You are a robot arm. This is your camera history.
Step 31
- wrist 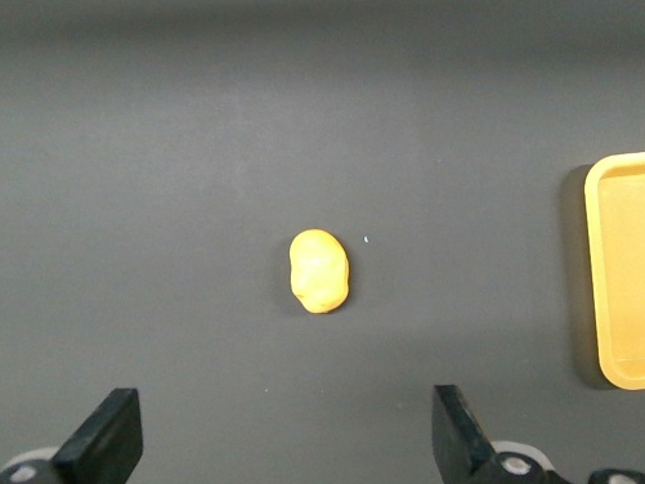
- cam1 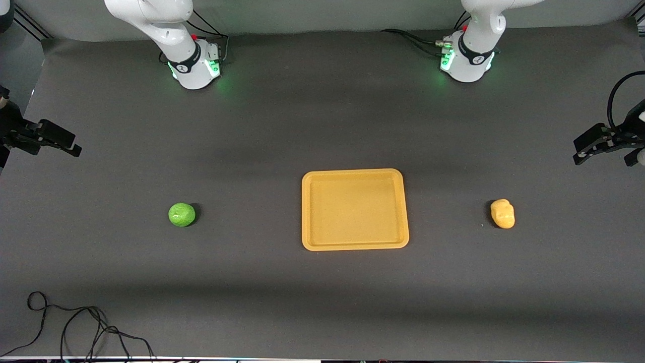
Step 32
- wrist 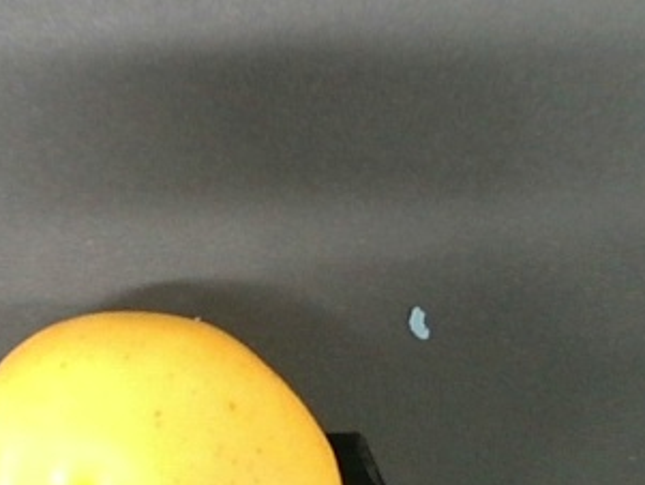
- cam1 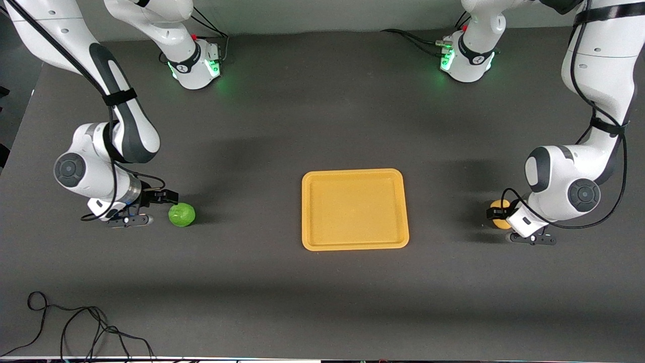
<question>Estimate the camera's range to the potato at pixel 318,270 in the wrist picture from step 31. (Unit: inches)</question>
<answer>The depth is 21.6 in.</answer>
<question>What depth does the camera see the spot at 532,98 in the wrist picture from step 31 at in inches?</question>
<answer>Maybe 22.8 in.</answer>
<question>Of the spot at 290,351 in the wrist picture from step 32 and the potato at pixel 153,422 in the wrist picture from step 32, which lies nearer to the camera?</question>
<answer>The potato at pixel 153,422 in the wrist picture from step 32 is nearer the lens.</answer>
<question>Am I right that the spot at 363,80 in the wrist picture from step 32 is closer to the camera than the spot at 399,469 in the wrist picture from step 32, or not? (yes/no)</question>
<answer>yes</answer>
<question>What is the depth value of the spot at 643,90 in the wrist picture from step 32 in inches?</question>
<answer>Estimated at 6.3 in.</answer>
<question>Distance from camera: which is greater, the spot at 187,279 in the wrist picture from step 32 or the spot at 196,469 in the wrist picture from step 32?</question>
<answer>Farther: the spot at 187,279 in the wrist picture from step 32</answer>
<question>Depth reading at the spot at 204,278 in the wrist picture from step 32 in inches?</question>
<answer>Maybe 6.2 in.</answer>
